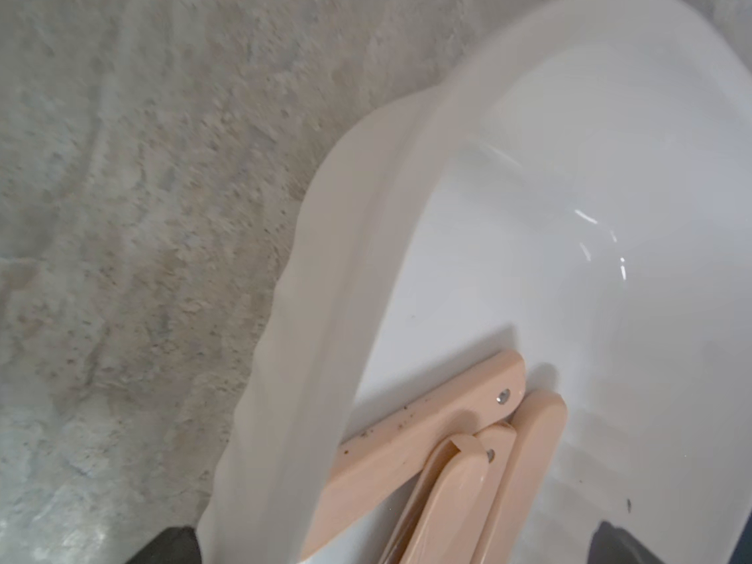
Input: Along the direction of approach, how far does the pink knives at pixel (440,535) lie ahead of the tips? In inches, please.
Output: About 1.7 in
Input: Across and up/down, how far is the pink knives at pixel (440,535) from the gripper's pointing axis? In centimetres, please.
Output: Right 1.5 cm, down 5.8 cm
